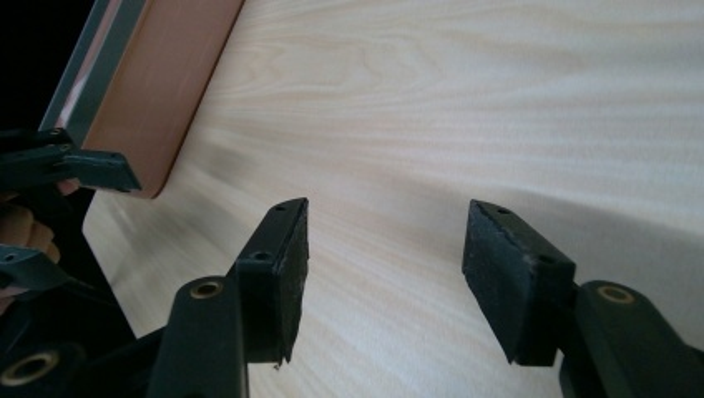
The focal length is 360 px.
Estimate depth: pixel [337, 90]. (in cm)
about 21.6 cm
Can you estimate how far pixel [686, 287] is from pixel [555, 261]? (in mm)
about 56 mm
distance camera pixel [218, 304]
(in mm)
about 63 mm
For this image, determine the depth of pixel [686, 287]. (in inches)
about 3.6 in
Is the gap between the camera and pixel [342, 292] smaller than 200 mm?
yes
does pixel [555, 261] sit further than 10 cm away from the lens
no
